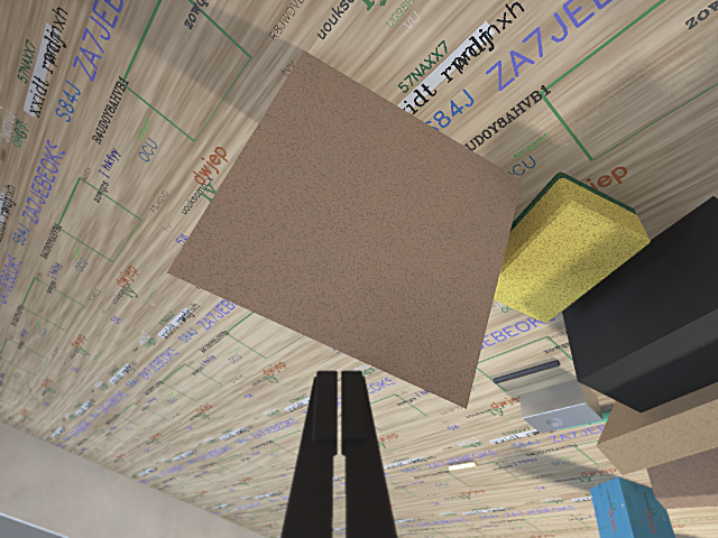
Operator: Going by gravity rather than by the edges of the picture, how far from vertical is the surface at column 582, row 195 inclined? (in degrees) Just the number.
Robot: 0
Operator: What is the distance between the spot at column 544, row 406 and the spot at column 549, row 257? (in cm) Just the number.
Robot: 20
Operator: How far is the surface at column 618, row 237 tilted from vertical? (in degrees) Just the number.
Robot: 89
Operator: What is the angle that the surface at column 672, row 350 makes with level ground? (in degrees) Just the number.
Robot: 0
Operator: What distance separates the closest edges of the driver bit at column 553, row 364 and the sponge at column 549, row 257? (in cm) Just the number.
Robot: 9
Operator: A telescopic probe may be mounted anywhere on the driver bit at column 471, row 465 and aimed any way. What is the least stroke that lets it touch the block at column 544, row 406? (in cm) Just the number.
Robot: 15
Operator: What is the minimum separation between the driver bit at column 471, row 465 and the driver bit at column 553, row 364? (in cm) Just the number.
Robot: 18
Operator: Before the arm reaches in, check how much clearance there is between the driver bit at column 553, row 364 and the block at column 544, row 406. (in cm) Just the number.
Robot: 3
